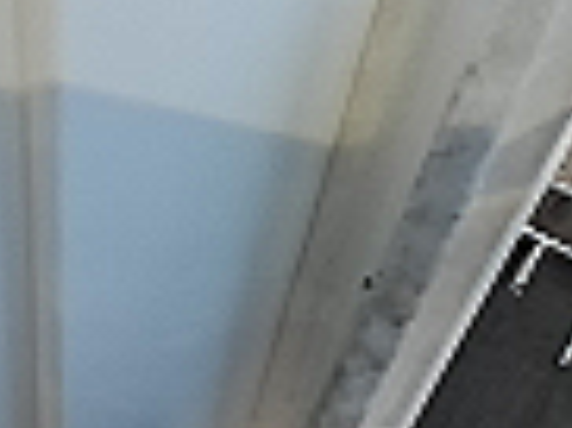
* **viewer distance to pixel 506,336:** 1.76 metres
* **measured depth of pixel 462,399:** 1.50 metres
* **pixel 524,393 depth (from camera):** 1.57 metres
* **viewer distance to pixel 524,286:** 2.00 metres
* **pixel 524,286–pixel 524,393 distance:** 0.52 metres
